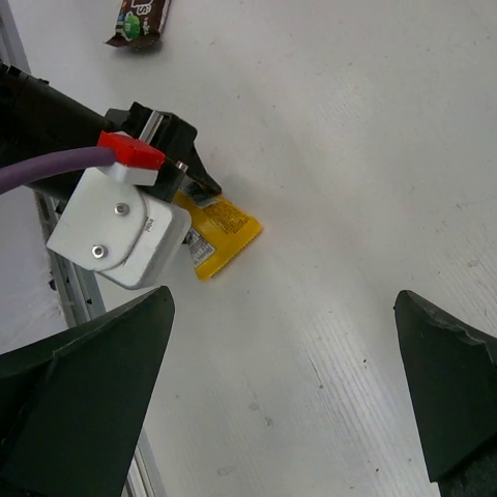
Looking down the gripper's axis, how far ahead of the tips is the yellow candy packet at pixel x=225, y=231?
Approx. 13.0 centimeters.
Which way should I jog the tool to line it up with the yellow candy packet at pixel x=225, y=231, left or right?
Left, that's it.
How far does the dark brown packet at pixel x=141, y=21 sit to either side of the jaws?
Just about 14.9 centimeters to the left.
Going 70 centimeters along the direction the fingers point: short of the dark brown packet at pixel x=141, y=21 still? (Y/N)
N
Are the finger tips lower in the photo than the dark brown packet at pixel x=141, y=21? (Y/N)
Y.
